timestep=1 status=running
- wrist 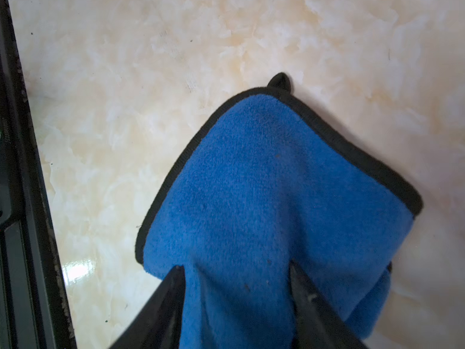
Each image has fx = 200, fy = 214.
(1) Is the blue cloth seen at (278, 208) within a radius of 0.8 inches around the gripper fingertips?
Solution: nope
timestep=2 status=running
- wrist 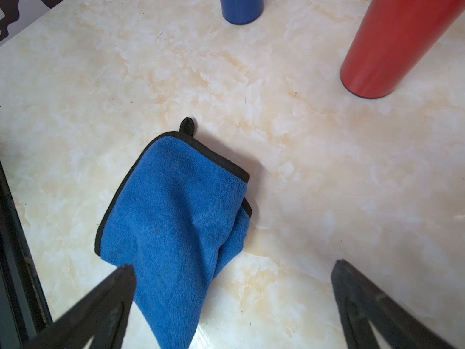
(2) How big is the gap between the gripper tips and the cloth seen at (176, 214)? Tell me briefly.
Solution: I estimate 4.4 inches.
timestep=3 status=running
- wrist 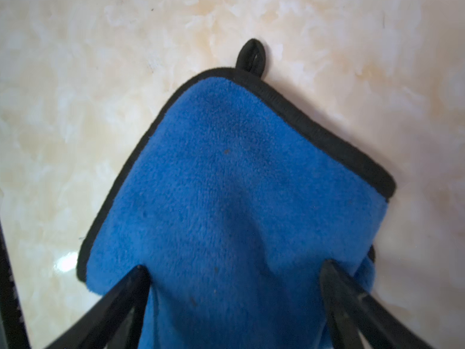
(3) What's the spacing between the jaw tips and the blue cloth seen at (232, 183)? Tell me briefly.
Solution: Estimated at 1.7 inches.
